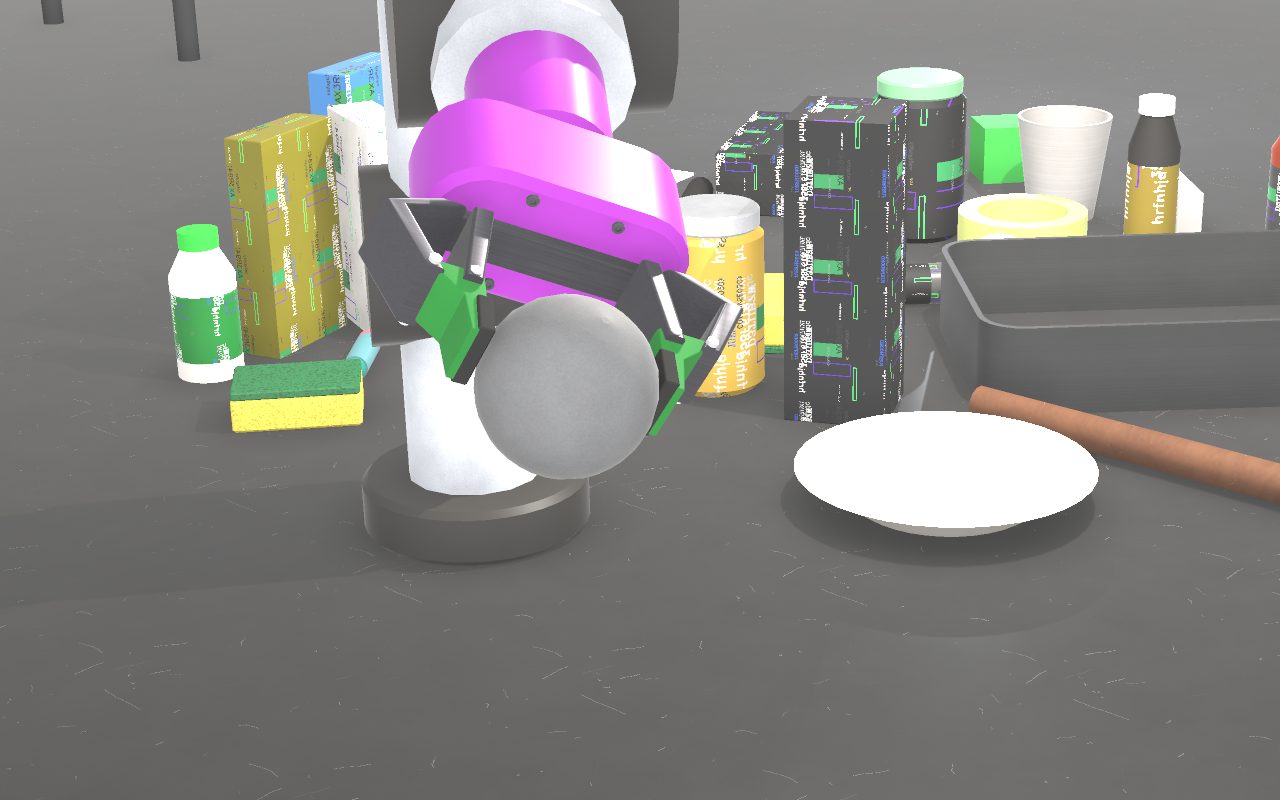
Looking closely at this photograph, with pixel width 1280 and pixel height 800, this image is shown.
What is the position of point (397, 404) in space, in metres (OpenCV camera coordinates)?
(-0.175, 0.003, 1.521)

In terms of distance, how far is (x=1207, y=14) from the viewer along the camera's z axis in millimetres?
2829

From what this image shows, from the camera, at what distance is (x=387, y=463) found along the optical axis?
1.324m

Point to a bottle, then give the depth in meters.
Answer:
(204,307), 1.552 meters

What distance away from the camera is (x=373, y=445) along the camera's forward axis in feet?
4.750

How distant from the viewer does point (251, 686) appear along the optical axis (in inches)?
44.39

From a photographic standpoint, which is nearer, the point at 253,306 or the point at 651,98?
the point at 651,98

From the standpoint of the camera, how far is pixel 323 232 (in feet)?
5.395

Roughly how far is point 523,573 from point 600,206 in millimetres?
520

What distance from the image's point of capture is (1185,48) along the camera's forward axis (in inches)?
103.30

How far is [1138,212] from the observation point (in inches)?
70.59

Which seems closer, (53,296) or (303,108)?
(53,296)

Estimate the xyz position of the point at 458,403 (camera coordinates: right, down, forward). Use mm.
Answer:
(-108, 2, 1254)

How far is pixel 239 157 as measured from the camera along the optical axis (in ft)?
5.154

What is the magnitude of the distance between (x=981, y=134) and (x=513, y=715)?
3.653ft

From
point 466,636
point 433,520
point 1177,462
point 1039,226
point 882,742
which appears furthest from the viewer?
point 1039,226

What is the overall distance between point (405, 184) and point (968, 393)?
19.40 inches

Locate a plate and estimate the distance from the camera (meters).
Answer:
(946, 471), 1.369 meters

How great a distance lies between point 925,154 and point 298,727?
3.081 feet
